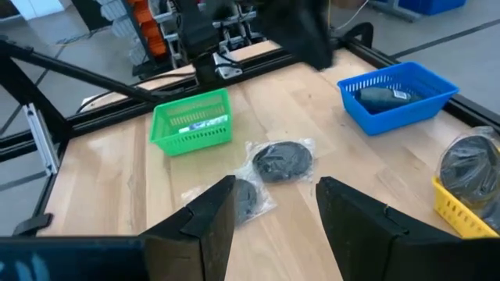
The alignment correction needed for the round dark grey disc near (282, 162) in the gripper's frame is 3.9 cm to the right and 11.8 cm down.
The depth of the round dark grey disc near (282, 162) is 40.9 cm.
